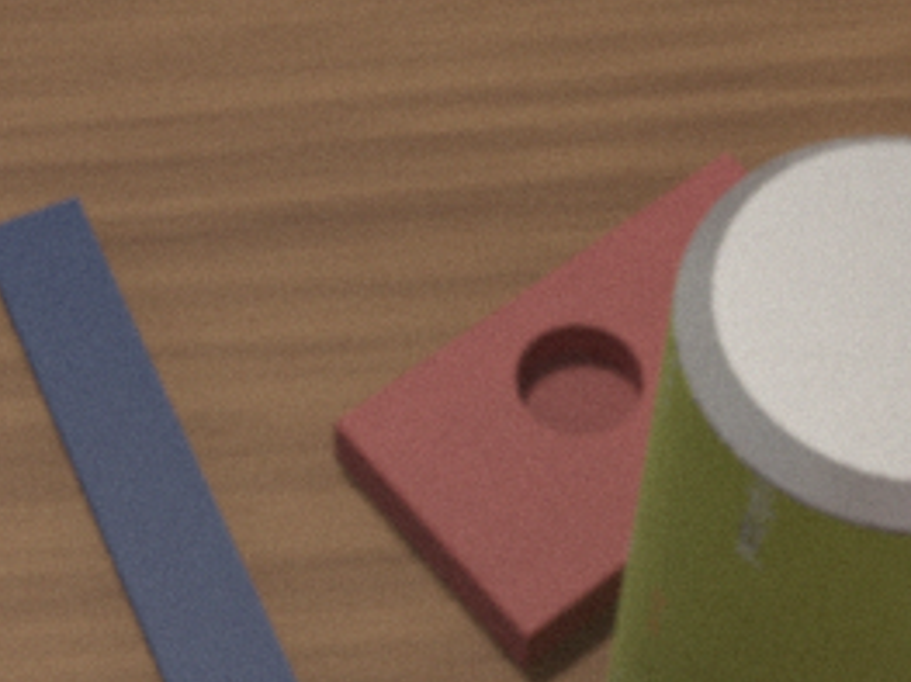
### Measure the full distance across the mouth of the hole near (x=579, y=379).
2 cm

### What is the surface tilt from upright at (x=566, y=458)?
90°

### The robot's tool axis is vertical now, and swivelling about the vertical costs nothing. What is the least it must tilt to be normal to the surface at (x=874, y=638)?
90°

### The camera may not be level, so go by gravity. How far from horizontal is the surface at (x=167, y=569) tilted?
0°

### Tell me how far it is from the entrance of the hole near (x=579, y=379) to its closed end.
1 cm

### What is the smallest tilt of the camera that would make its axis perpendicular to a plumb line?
59°

